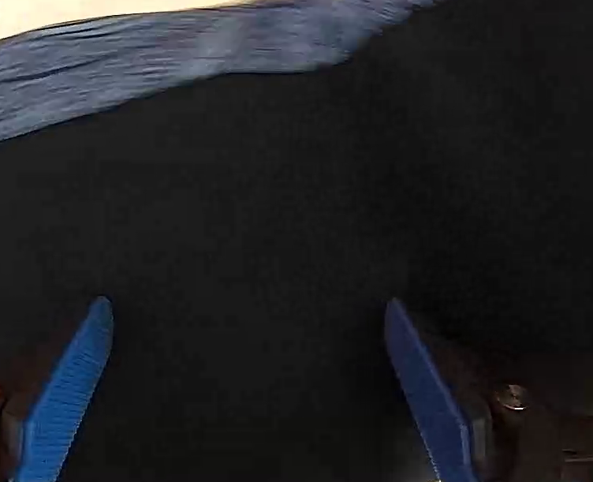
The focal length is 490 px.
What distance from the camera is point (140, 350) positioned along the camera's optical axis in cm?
13.2

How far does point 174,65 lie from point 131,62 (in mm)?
16

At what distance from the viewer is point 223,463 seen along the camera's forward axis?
0.409 ft

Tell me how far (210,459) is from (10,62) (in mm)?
147

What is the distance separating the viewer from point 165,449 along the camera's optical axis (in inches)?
4.83

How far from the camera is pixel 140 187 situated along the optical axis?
0.152 m

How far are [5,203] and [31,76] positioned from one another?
4.7 centimetres

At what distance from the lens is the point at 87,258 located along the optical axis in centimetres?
13.9

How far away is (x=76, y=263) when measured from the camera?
0.138 meters

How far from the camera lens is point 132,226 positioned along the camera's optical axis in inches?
5.75

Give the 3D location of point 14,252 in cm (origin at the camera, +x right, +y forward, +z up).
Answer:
(-8.8, 13.5, -0.6)

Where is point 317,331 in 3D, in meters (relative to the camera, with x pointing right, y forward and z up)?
(0.006, 0.142, -0.027)

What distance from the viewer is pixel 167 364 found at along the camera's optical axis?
132 millimetres

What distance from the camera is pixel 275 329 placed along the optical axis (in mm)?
140

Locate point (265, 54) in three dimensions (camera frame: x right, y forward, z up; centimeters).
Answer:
(-1.1, 17.2, 6.9)
